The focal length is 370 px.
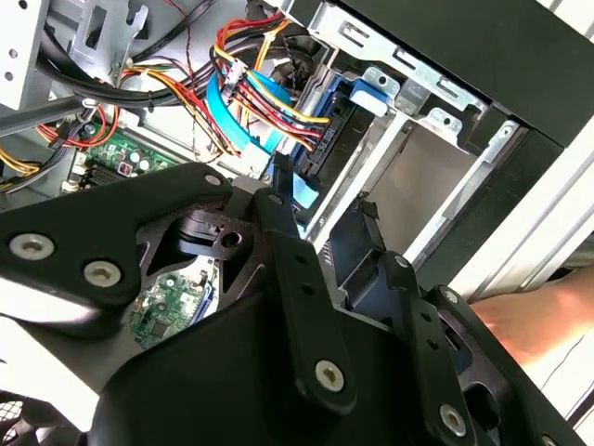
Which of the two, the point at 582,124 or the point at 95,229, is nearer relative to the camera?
the point at 95,229

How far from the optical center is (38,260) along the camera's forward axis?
0.200ft

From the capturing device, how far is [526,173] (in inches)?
6.50

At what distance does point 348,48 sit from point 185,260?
107mm

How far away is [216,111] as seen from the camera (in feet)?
0.53

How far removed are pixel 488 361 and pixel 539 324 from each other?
1.182ft

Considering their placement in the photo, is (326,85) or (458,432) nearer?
(458,432)

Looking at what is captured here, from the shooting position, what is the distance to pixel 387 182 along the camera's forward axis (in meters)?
0.32

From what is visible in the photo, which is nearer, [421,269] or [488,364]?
[488,364]

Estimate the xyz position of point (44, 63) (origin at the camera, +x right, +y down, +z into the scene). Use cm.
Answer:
(-13.8, -8.6, 19.9)

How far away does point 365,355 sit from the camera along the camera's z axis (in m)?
0.08

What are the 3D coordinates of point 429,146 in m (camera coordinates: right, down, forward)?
(0.097, -0.054, 0.266)

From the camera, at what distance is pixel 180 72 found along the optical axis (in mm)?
297

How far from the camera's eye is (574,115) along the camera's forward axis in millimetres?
155

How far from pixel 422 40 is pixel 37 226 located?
0.470 feet

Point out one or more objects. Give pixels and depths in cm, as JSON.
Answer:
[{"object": "blue carrier", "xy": [369, 91], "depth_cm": 16.3}]

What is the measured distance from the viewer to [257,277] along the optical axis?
0.09 meters

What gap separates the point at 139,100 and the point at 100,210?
0.21 metres
